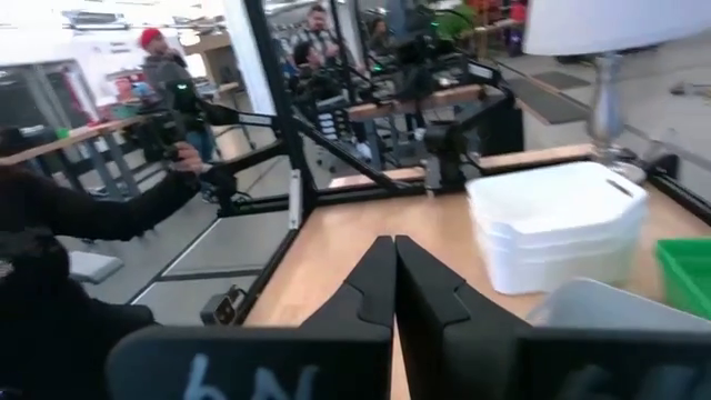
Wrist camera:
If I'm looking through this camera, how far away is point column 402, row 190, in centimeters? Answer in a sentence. The z-distance from the camera to point column 402, row 190 is 88.0 cm.
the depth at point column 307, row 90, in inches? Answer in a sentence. Point column 307, row 90 has a depth from the camera of 81.4 in.
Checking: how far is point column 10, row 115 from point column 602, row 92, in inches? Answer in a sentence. A string stretched from point column 10, row 115 to point column 602, row 92 would measure 163.9 in.
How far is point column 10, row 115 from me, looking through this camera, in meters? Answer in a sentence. The depth of point column 10, row 115 is 3.012 m.
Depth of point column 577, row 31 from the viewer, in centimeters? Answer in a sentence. In this image, the depth of point column 577, row 31 is roughly 51.5 cm.
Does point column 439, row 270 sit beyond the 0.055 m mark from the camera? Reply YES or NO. YES.
